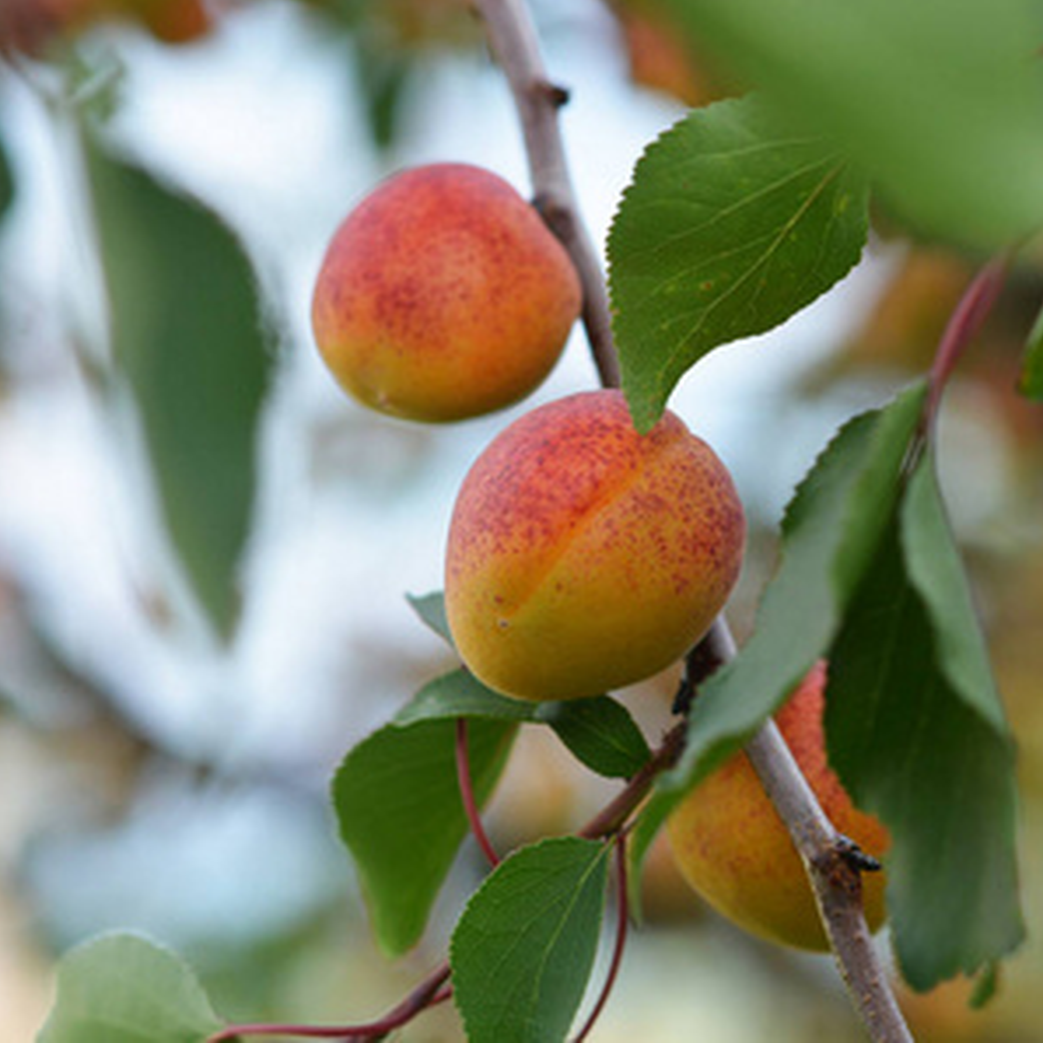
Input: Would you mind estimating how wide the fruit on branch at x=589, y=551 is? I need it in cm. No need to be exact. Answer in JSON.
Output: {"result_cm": 4}
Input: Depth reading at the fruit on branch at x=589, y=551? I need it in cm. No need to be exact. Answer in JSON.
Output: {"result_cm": 41}
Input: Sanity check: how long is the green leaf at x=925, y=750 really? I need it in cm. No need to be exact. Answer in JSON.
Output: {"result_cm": 7}
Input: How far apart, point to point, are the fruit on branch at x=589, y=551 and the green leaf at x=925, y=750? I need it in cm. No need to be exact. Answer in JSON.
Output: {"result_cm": 7}
